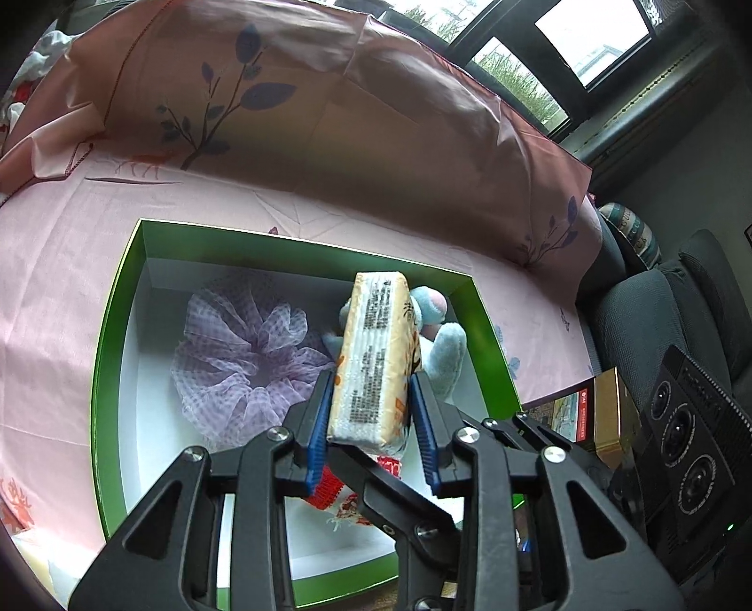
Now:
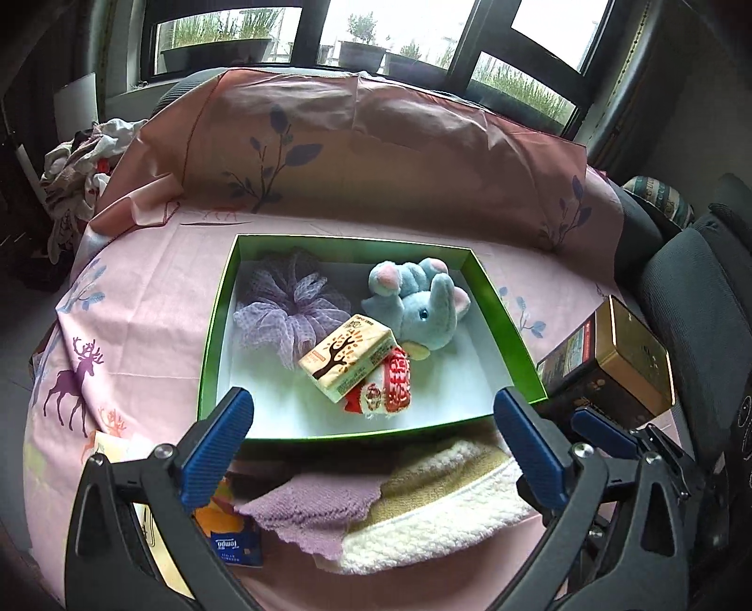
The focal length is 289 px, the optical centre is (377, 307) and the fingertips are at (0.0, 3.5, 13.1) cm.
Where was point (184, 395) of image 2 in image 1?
[81, 467]
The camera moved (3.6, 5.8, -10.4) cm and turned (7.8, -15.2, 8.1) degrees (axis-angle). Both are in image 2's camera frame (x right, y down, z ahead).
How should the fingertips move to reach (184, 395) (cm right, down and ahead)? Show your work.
Match in image 1: (81, 467)
Lens distortion: too large to triangulate
Depth by eye ~ 21.4 cm
Right of the camera ~ -17.7 cm
Down from the camera ~ 8.0 cm
Offset = (right, down, depth) - fingertips = (-17.7, 8.0, 21.4) - (0.0, 3.5, 13.1) = (-17.7, 4.5, 8.3) cm
Between the fingers? no
